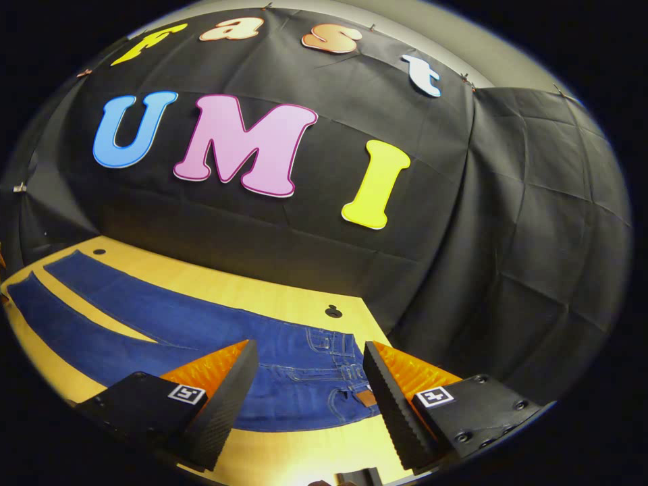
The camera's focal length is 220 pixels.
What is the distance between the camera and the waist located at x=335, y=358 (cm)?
The distance from the camera to the waist located at x=335, y=358 is 39.3cm.
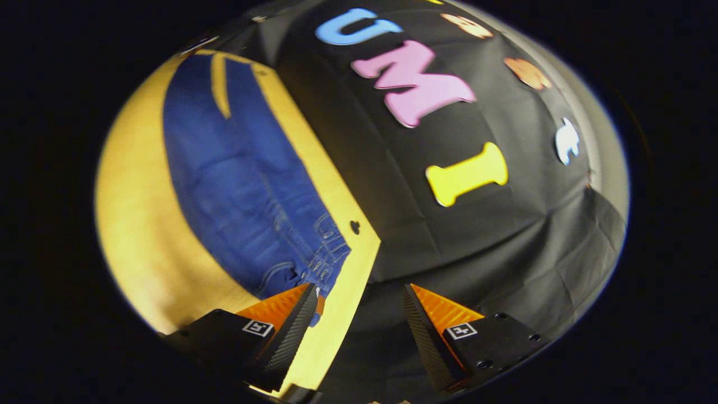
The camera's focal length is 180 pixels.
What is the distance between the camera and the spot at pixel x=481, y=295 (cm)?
The distance from the camera to the spot at pixel x=481, y=295 is 50.6cm.
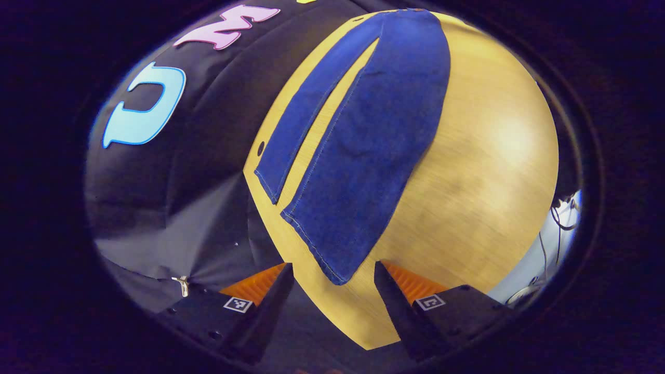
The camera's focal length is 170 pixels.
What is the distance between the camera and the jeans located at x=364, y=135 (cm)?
The distance from the camera to the jeans located at x=364, y=135 is 19.8cm.
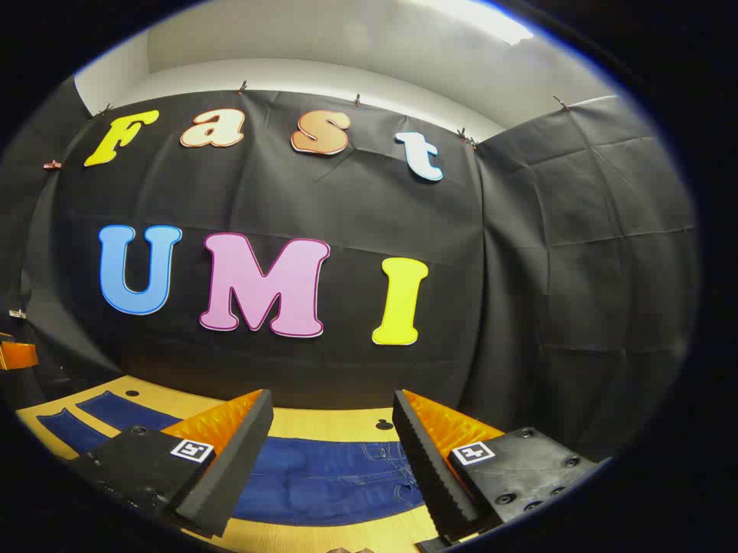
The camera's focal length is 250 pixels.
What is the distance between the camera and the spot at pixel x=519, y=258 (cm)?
The distance from the camera to the spot at pixel x=519, y=258 is 79.9cm.
